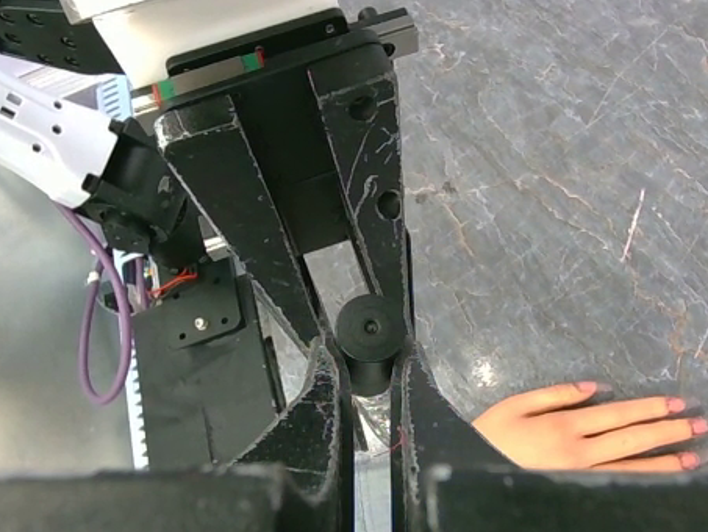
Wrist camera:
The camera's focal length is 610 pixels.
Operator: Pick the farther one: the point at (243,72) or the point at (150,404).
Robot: the point at (150,404)
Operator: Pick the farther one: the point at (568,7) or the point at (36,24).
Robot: the point at (568,7)
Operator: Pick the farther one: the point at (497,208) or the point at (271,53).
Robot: the point at (497,208)
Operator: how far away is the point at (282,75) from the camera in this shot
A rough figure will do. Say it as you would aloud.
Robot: sixteen centimetres
